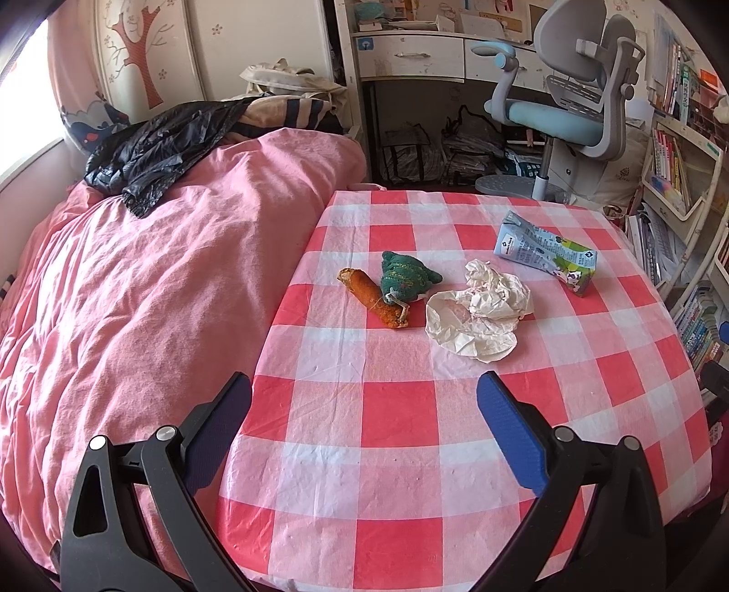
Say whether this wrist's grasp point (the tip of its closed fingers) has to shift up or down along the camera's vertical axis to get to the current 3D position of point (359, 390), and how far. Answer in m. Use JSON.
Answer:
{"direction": "down", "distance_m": 0.041}

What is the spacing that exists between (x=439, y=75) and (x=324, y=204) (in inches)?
34.67

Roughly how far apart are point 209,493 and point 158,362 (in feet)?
0.391

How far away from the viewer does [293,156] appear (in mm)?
465

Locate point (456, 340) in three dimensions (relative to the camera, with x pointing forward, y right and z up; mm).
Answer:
(226, 79, -38)

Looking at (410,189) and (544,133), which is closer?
(544,133)

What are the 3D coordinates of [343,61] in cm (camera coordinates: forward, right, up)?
(75.4, -6.9, 85.1)

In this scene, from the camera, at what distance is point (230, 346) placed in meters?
0.237

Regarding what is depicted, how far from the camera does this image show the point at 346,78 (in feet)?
2.649

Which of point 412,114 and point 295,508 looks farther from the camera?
point 412,114

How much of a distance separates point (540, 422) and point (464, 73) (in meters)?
1.205

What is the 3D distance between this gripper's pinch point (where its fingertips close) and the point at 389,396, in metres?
0.094

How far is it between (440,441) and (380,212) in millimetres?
311

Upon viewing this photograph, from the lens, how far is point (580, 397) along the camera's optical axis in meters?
0.180

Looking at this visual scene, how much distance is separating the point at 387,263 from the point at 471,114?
4.966ft

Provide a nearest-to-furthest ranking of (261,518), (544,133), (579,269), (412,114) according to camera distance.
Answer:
(261,518) < (579,269) < (544,133) < (412,114)

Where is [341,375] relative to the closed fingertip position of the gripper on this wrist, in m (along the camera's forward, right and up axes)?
(0.096, -0.018, -0.031)

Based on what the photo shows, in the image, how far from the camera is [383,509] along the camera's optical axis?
0.149m

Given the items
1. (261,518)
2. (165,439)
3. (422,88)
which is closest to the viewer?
(165,439)

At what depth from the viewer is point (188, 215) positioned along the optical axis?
1.189 feet

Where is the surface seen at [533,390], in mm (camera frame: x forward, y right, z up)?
(196, 144, -79)

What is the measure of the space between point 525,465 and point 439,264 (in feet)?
0.870

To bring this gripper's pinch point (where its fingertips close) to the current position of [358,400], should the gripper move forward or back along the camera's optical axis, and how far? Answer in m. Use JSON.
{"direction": "forward", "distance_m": 0.080}

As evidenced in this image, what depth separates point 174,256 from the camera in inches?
11.29

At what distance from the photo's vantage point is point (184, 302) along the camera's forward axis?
0.241 meters

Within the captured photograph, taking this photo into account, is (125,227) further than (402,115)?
No

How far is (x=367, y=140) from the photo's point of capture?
1136mm
